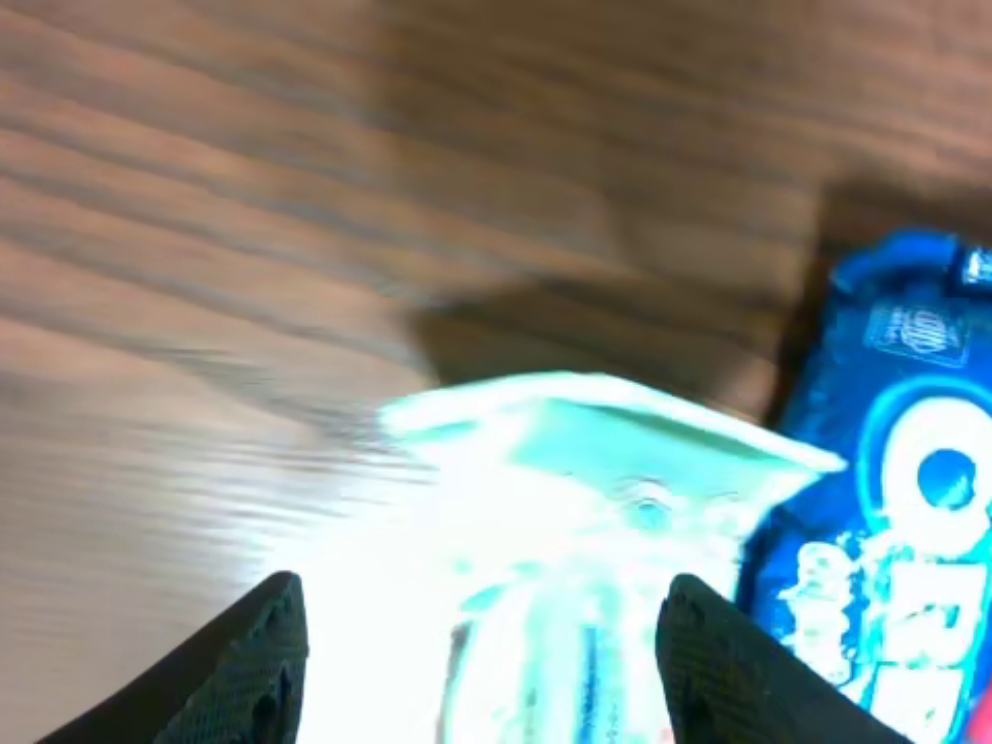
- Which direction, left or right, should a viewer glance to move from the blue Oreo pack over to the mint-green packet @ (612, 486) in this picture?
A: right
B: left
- B
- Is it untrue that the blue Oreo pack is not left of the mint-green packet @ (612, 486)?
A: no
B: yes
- A
